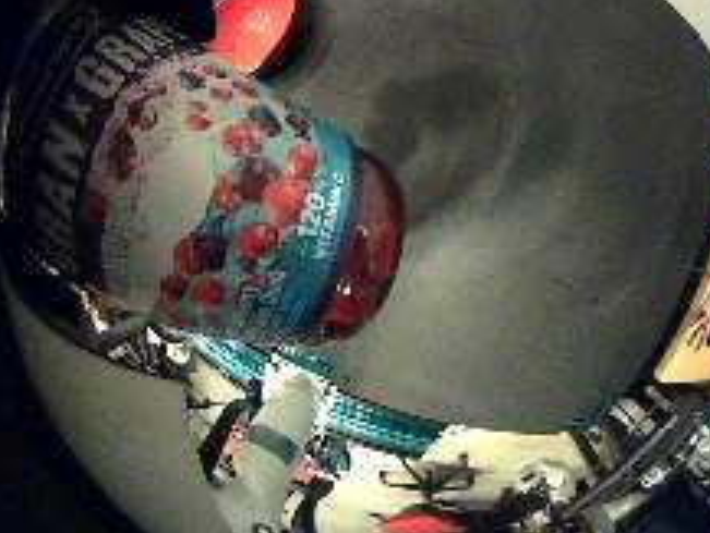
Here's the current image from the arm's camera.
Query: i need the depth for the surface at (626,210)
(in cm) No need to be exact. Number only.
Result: 19
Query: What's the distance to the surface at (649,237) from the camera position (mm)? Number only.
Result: 185
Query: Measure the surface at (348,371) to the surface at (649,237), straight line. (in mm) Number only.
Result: 471
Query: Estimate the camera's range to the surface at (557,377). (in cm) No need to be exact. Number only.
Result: 28
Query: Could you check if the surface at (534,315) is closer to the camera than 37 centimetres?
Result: Yes
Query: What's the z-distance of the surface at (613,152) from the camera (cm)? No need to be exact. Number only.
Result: 18
